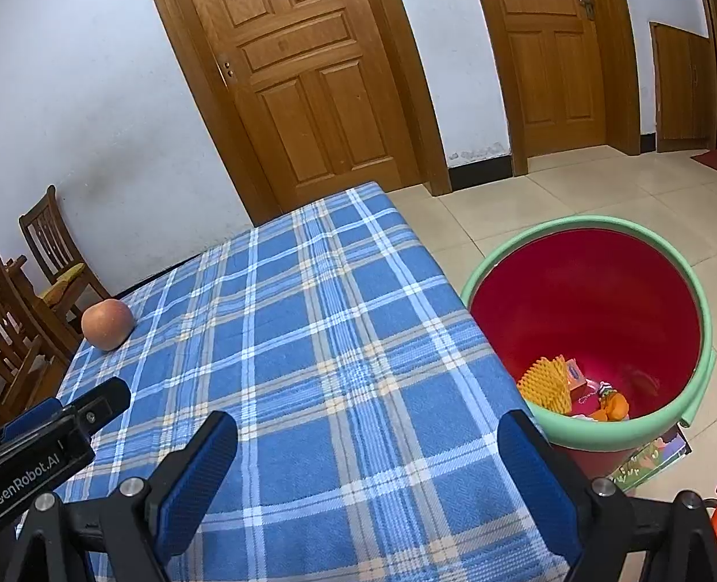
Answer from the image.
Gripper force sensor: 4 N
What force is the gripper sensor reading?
4 N
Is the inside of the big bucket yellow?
No, it's red.
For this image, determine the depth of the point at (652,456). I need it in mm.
315 mm
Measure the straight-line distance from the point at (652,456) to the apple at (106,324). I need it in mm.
756 mm
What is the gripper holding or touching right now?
The gripper isn't holding anything; its jaws are open and empty.
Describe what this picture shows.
A gripper is over a table with a blue plaid cloth and a round pinkish fruit on it, beside a large bucket holding a few items, with wooden doors and chairs in the background.
